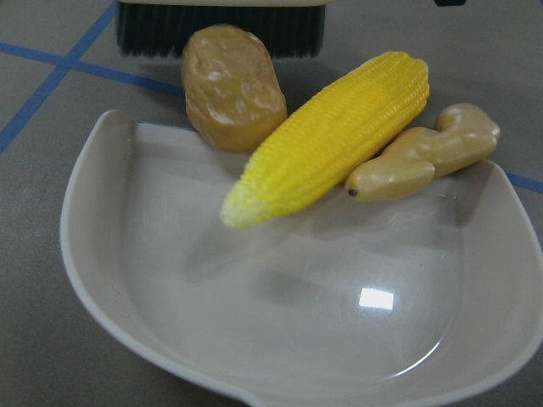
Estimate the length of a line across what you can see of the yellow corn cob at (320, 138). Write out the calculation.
Physical size ≈ 4.6 cm
Endpoints: (298, 110), (348, 173)
Size in pixels = √((348 - 298)² + (173 - 110)²) = 80 px
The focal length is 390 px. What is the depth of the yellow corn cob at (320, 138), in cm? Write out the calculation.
Distance = focal length × physical size / size in pixels = 390 × 4.6 / 80 = 22.4 cm
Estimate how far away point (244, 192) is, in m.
0.193
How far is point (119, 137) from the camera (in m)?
0.248
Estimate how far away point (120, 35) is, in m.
0.260
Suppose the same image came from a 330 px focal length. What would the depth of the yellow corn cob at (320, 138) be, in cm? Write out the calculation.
Distance = focal length × physical size / size in pixels = 330 × 4.6 / 80 = 19.0 cm
